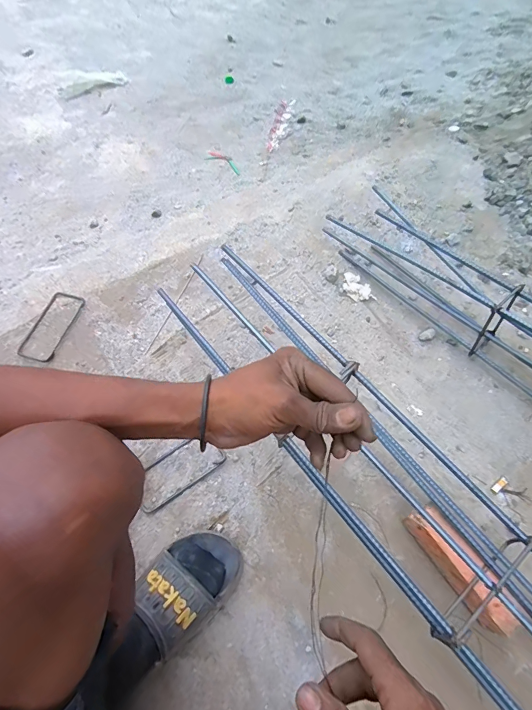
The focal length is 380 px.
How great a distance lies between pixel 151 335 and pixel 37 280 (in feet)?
0.984

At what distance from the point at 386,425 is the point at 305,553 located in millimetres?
237

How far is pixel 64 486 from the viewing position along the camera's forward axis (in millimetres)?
197

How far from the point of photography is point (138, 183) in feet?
3.365

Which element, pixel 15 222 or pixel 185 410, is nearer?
pixel 185 410

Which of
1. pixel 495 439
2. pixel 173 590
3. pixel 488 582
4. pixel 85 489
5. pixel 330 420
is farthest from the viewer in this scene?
pixel 495 439

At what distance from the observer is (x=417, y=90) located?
122.7 cm

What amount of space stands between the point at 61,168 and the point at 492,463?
128.0 cm

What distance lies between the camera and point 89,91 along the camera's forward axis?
1313 millimetres

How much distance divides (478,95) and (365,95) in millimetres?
343

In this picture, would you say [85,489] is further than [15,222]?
No

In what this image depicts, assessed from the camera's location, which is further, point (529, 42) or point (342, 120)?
point (529, 42)

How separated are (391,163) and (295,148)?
285 millimetres

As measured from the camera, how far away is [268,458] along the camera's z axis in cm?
62.0

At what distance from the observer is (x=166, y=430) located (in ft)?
0.921

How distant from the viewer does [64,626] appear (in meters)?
0.206

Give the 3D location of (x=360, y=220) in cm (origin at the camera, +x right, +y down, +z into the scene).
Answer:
(21.9, -31.1, 88.4)

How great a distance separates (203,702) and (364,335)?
601 millimetres

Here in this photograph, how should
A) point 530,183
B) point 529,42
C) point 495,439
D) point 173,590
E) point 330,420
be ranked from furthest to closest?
1. point 529,42
2. point 530,183
3. point 495,439
4. point 173,590
5. point 330,420

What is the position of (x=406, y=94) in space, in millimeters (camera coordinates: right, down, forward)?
(454, -837, 1228)

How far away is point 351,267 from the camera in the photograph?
81.3cm

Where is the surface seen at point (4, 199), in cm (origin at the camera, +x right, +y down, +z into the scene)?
(-69.6, -41.3, 101.5)

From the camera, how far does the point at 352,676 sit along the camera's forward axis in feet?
0.923
